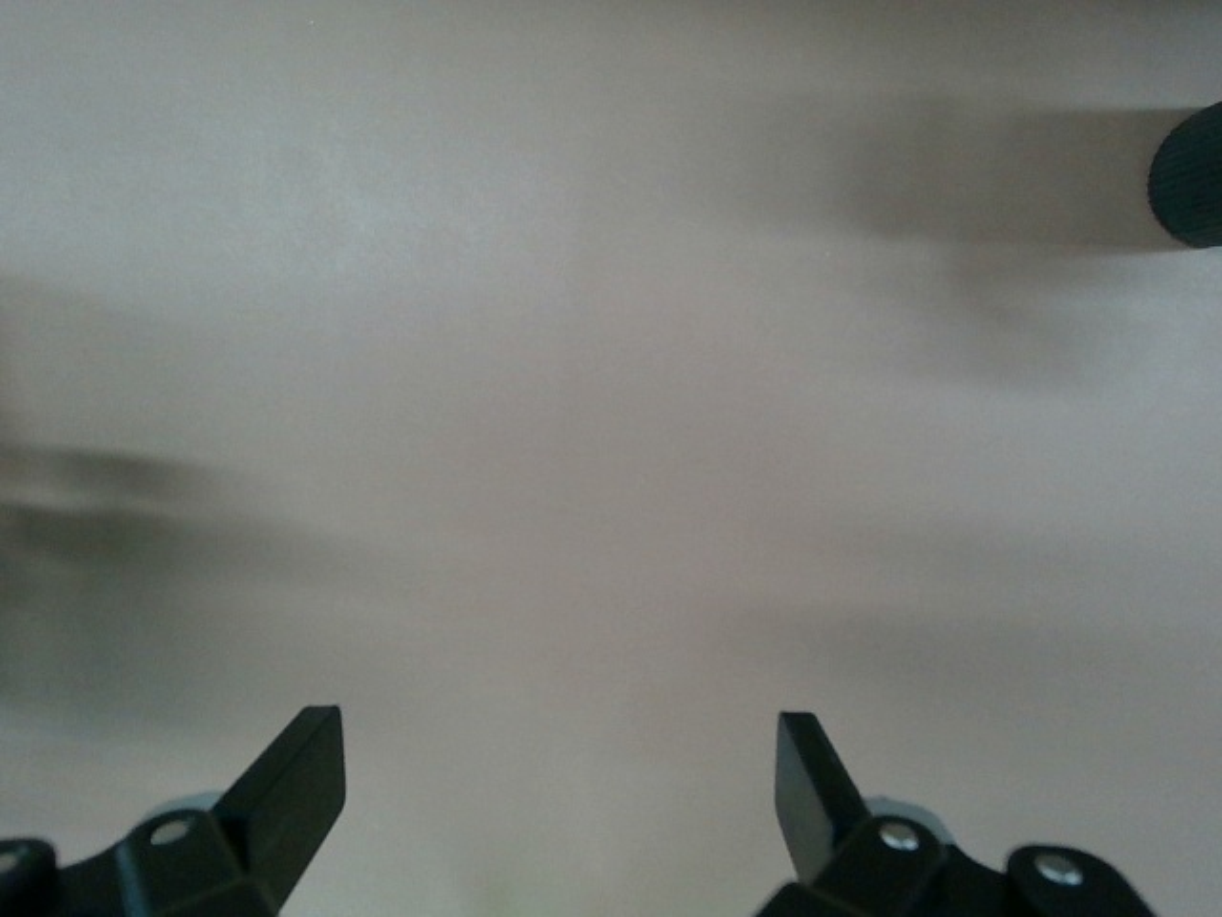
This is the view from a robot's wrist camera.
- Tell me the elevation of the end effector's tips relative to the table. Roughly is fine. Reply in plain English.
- The tips are 0.42 m up.
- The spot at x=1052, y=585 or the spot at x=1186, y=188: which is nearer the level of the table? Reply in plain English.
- It's the spot at x=1052, y=585.
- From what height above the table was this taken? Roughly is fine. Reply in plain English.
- It's 0.57 m up.
